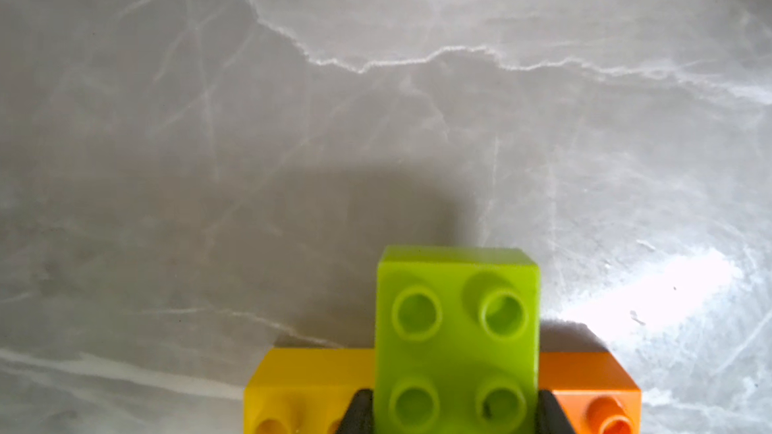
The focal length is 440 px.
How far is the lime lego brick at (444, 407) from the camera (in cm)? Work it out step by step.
Physical size ≈ 3.0 cm
Opposite edges: (374, 406), (534, 410)
Size in the image = √((534 − 374)² + (410 − 406)²) = 160 px
Depth = focal length × physical size ÷ size in the image = 440 × 3.0 ÷ 160 = 8.2 cm
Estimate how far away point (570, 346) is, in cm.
12.7
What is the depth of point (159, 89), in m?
0.115
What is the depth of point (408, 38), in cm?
11.8
